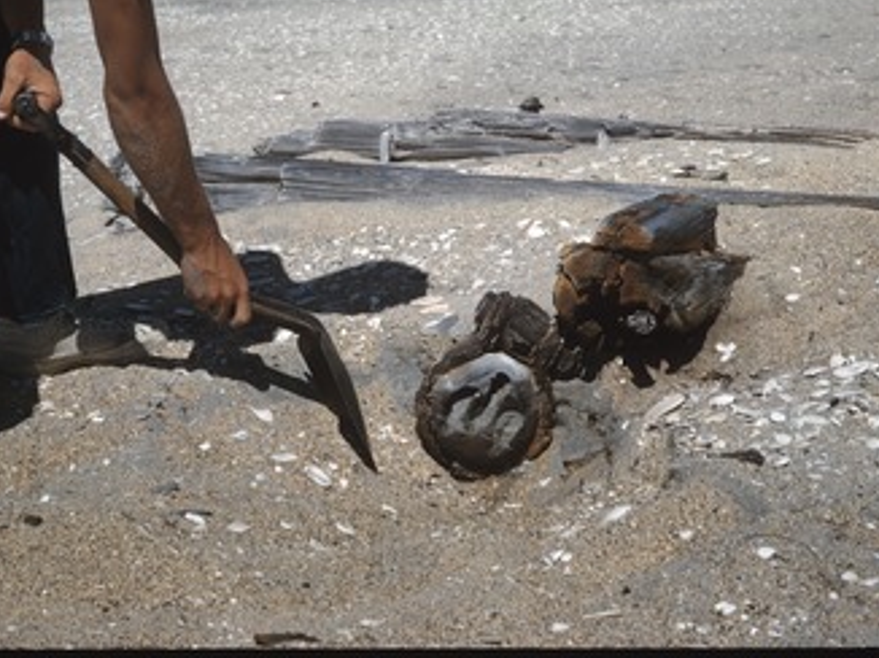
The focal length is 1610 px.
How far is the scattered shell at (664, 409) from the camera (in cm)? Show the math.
Edges: (642, 425), (684, 394)
Physical size ≈ 11.3 cm
Size in pixels = √((684 − 642)² + (425 − 394)²) = 52 px
Distance from the camera = focal length × physical size ÷ size in pixels = 1610 × 11.3 ÷ 52 = 349.9 cm
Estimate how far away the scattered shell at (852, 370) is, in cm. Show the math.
Edges: (836, 377), (877, 363)
Physical size ≈ 9.4 cm
Size in pixels = √((877 − 836)² + (377 − 363)²) = 43 px
Distance from the camera = focal length × physical size ÷ size in pixels = 1610 × 9.4 ÷ 43 = 352.0 cm
